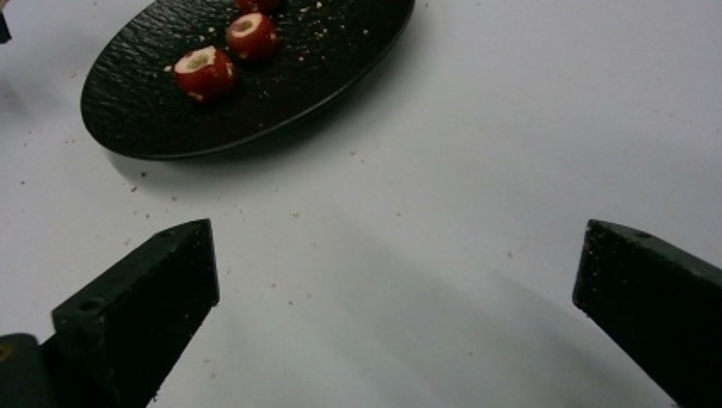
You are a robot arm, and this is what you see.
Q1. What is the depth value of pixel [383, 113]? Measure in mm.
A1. 184 mm.

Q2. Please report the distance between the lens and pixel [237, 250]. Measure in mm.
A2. 158 mm.

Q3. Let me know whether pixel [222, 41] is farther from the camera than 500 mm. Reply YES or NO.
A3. NO.

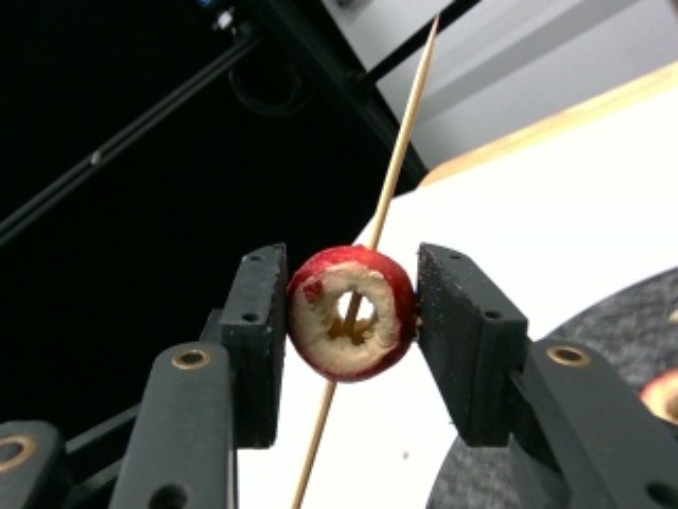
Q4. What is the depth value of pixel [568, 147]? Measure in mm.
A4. 365 mm.

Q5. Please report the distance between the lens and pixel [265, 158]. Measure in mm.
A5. 1433 mm.

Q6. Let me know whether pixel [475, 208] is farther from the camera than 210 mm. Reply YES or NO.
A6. YES.

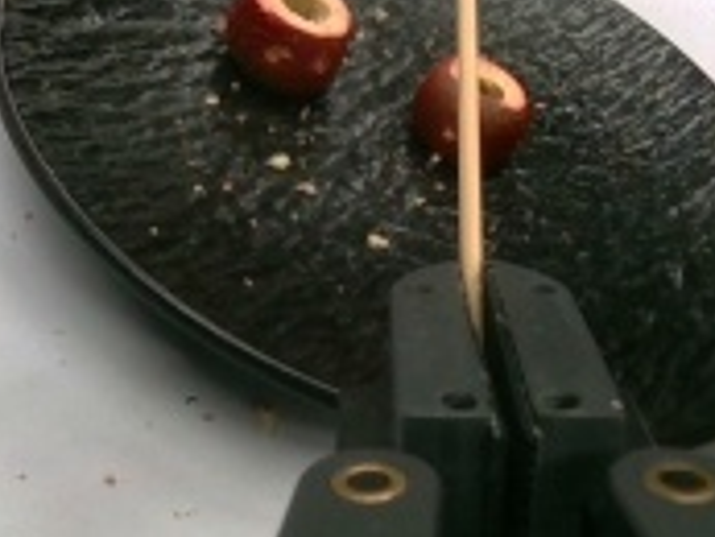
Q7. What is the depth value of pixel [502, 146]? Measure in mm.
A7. 224 mm.

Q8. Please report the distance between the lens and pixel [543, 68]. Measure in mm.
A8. 273 mm.

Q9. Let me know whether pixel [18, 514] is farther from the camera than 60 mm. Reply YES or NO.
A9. YES.

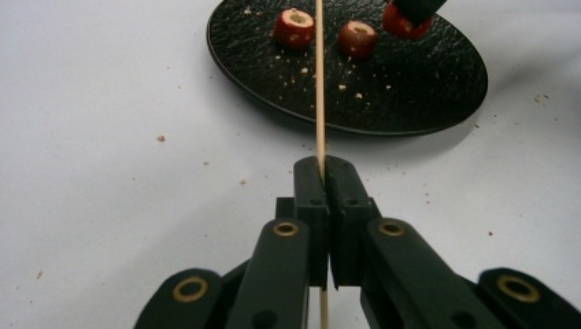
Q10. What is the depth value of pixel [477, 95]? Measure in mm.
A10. 197 mm.

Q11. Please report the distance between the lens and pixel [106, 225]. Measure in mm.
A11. 137 mm.

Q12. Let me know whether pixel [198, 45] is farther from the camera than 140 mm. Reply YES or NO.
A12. YES.

